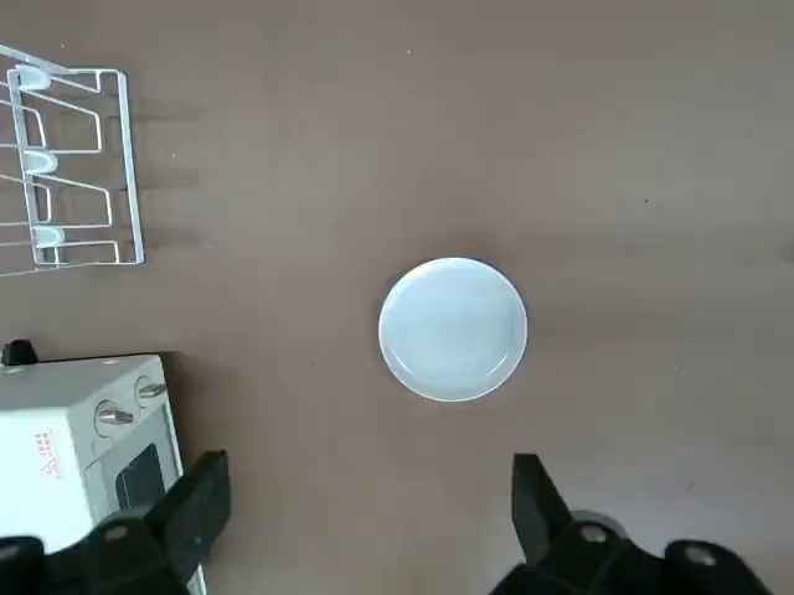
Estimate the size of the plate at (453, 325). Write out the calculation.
Actual span ≈ 18.6 cm
Edges: (379, 329), (526, 329)
Span in pixels = 526 - 379 = 147 px
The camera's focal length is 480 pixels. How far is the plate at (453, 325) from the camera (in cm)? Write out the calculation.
Distance = focal length × actual span / span in pixels = 480 × 18.6 / 147 = 60.7 cm
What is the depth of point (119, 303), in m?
0.624
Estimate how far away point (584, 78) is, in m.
0.561
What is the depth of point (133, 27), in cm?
56.1
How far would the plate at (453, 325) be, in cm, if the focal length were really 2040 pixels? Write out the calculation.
Distance = focal length × actual span / span in pixels = 2040 × 18.6 / 147 = 258.1 cm
